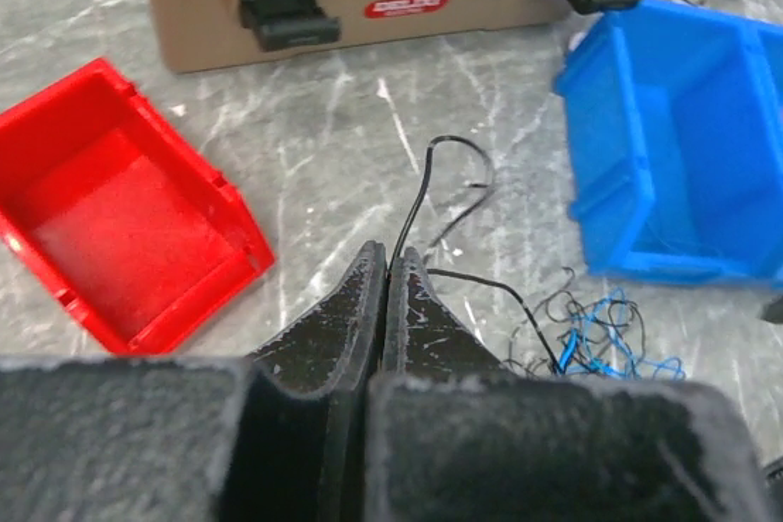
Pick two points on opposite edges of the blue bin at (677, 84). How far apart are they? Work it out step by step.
Real size ≈ 24.5 cm
Edge pixels: (735, 280), (739, 17)
Size in the image = √((739 − 735)² + (280 − 17)²) = 263 px
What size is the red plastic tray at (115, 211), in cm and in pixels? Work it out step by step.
Real size ≈ 18.1 cm
Edge pixels: (20, 104), (209, 314)
Size in the image = √((209 − 20)² + (314 − 104)²) = 283 px
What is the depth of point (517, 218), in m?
0.55
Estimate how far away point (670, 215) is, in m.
0.59
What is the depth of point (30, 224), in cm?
43.0
